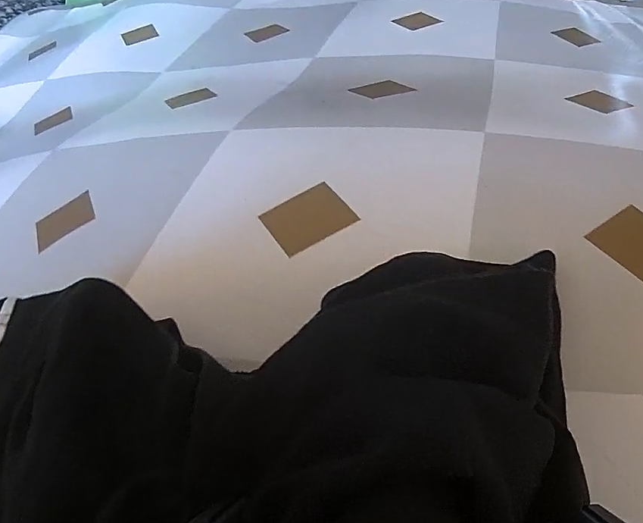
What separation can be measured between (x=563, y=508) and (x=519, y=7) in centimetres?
62.1

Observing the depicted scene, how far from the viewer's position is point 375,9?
2.019ft

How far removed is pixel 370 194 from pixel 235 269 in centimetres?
8.3

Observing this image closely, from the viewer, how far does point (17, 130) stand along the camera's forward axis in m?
0.54

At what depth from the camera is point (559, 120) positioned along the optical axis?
355 millimetres

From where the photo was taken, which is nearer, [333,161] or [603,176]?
[603,176]

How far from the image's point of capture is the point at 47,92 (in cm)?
59.3

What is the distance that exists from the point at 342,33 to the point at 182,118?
0.735ft

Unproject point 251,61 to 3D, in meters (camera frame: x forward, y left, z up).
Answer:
(0.549, 0.075, 0.204)

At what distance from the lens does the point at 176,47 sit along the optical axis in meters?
0.62

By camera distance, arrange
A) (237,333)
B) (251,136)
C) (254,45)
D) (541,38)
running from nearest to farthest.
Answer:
(237,333) → (251,136) → (541,38) → (254,45)

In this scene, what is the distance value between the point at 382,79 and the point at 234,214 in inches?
8.62

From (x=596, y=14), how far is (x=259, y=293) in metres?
0.58

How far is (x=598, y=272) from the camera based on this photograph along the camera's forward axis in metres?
0.24

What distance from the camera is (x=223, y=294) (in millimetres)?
266

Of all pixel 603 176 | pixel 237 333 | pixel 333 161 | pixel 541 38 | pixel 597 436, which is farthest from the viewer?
pixel 541 38

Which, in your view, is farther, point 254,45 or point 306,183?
point 254,45

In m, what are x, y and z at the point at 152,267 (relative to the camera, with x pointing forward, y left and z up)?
(0.291, 0.089, -0.001)

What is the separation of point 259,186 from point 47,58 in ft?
1.75

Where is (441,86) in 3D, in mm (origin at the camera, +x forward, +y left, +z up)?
(434, -91, 143)

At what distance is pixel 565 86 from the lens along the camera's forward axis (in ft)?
1.38

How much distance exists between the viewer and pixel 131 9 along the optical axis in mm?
722

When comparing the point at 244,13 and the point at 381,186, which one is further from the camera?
the point at 244,13
